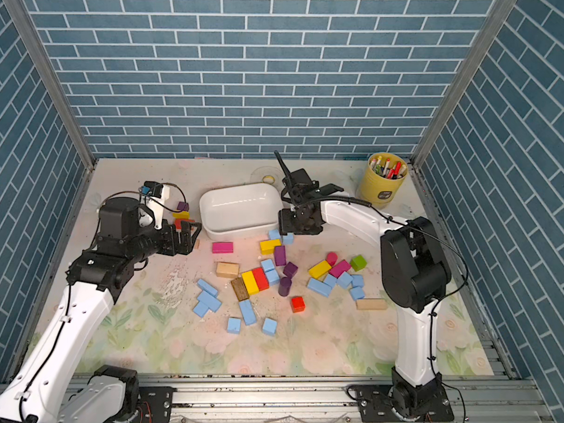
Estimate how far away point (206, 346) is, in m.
0.837
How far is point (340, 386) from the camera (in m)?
0.789
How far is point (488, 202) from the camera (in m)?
0.922
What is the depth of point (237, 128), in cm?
116.3
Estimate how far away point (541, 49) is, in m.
0.763
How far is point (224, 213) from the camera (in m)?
1.090
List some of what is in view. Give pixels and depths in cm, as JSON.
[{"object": "red cube block", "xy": [299, 304], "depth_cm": 88.3}, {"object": "dark wood block", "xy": [239, 288], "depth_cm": 91.7}, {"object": "purple cylinder block", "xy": [284, 288], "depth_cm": 91.5}, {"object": "blue cube", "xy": [270, 326], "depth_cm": 83.9}, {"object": "yellow pen cup", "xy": [386, 172], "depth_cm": 106.8}, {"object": "blue long block", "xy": [249, 316], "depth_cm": 87.5}]
